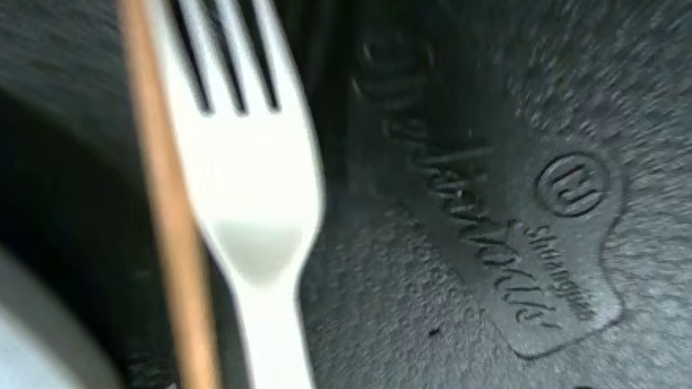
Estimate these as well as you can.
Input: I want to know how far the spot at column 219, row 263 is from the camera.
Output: 0.112 m.
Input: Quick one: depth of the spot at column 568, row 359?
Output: 0.119 m.
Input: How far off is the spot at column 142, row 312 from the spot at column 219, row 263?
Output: 0.027 m.
